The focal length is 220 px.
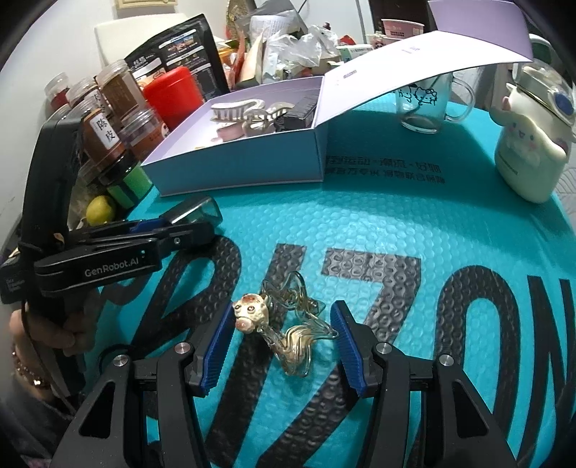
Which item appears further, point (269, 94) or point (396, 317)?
point (269, 94)

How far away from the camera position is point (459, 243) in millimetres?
134

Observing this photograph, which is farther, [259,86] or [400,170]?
[259,86]

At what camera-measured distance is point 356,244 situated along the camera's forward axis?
15.8cm

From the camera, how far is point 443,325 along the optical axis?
0.351 ft

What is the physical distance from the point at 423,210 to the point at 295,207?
4.50 inches

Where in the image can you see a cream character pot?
(529, 151)

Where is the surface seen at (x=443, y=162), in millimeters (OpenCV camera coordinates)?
(178, -92, 187)

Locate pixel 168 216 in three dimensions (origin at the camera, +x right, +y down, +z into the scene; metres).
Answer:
(-0.101, -0.026, 0.176)

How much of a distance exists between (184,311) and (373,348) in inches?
5.62

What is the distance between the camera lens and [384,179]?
19.0 cm

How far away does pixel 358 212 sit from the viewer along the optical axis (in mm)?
174

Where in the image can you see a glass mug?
(425,104)

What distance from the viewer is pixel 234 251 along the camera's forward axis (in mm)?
182

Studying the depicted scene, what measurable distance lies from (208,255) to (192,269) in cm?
1.9

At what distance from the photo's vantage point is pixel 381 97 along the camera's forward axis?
0.324 m

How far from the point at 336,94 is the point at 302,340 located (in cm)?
21.4

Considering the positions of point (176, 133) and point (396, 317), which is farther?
point (176, 133)

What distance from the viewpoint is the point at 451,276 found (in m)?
0.123
